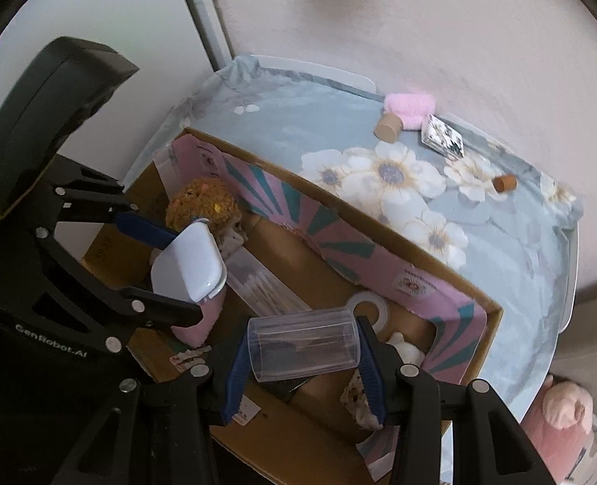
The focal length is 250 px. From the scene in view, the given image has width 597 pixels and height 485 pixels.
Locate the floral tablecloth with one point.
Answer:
(507,241)

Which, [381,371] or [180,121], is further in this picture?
[180,121]

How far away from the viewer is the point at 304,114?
338mm

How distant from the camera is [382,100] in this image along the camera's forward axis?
32.5cm

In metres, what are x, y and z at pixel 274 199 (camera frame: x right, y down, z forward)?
(-0.020, -0.036, 0.210)

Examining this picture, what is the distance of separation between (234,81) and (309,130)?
0.213 meters

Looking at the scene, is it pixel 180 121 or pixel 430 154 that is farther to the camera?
pixel 180 121

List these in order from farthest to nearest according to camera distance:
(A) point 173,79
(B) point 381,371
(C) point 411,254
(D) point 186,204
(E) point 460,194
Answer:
(A) point 173,79 > (E) point 460,194 > (D) point 186,204 > (C) point 411,254 > (B) point 381,371

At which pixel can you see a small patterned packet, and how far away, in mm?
[444,142], 259 mm

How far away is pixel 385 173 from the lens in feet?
0.920

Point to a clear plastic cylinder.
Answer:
[303,343]

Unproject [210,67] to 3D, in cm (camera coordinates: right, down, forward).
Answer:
(-16.7, -33.5, 37.2)

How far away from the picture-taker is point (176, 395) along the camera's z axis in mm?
59

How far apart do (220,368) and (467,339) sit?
0.154m

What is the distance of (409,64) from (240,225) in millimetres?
302

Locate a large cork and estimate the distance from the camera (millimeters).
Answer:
(389, 129), 280 millimeters

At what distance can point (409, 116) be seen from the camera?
0.282 meters

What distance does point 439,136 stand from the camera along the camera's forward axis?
0.846ft

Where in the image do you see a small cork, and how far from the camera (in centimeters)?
[505, 183], 23.8 centimeters

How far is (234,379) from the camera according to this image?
0.244 feet

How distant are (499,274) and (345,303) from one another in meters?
0.183

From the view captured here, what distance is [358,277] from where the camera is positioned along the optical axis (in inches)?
8.02
